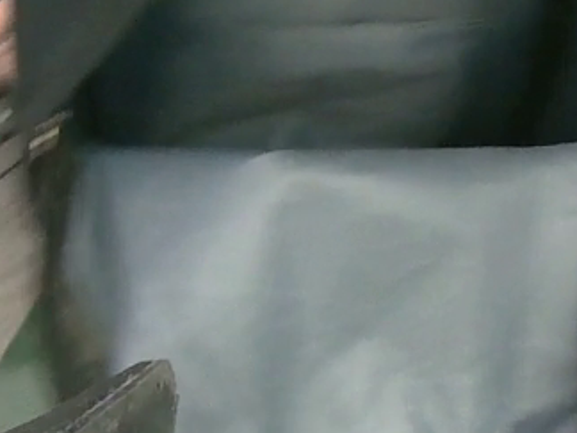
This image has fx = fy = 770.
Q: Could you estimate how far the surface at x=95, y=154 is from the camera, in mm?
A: 295 millimetres
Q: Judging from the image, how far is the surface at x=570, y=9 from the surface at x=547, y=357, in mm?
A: 180 millimetres
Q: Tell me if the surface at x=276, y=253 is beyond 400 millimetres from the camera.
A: No
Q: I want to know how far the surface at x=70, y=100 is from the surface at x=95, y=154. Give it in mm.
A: 21 millimetres
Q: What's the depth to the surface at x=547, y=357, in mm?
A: 306 millimetres
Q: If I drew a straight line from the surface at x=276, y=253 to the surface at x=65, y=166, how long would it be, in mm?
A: 83 millimetres
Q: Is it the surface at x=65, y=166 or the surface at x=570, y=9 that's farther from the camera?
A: The surface at x=570, y=9
